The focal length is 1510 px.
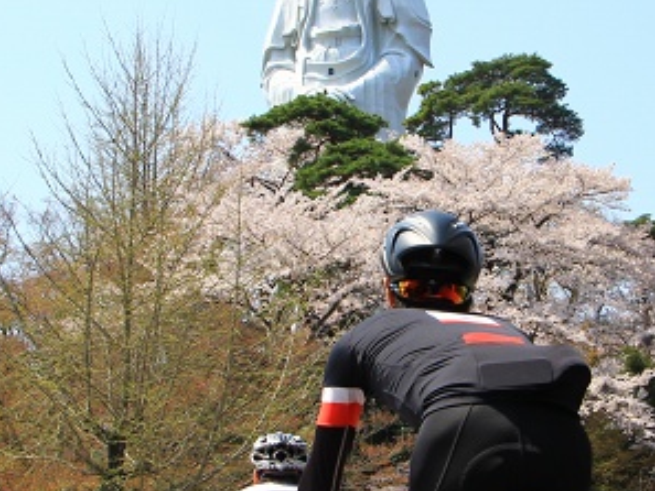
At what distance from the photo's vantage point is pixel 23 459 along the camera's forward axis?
23200 mm

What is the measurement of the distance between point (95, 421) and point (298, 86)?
29865 millimetres

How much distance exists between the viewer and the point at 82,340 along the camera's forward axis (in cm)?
2331

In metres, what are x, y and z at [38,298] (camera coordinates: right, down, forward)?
(-4.67, 0.87, 24.85)

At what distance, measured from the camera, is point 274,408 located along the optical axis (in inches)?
907

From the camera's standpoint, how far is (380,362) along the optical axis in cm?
355

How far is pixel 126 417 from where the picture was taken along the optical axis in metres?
22.8

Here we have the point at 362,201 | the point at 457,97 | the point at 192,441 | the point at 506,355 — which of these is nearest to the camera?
the point at 506,355

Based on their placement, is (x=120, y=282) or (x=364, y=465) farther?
(x=364, y=465)

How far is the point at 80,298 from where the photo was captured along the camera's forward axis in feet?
76.5

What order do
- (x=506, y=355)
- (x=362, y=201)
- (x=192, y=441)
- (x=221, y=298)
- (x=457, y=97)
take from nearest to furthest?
1. (x=506, y=355)
2. (x=192, y=441)
3. (x=221, y=298)
4. (x=362, y=201)
5. (x=457, y=97)

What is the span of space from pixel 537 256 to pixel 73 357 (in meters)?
15.3

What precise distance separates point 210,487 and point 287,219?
11.6 metres

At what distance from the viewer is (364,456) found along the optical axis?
92.5 ft

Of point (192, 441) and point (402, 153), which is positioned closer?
point (192, 441)

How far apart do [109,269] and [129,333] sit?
4.67ft

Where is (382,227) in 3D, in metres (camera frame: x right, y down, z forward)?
(1.24, -0.39, 33.91)

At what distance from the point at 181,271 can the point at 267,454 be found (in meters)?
18.5

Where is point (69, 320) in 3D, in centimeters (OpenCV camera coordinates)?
(-398, 116, 2363)

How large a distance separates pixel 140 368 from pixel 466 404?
20.1 m

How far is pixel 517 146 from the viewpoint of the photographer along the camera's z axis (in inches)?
1488

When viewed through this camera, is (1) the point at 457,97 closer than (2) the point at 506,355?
No

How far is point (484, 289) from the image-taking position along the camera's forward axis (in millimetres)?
34298
